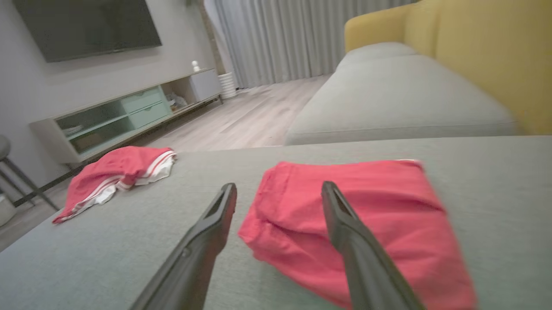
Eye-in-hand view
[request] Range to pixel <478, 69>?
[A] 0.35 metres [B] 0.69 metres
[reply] [B]
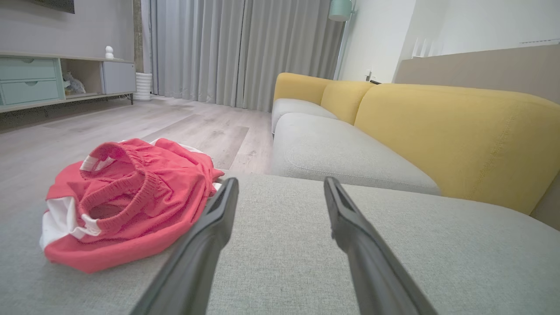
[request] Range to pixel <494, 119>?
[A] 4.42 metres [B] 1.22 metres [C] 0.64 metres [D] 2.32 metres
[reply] [C]
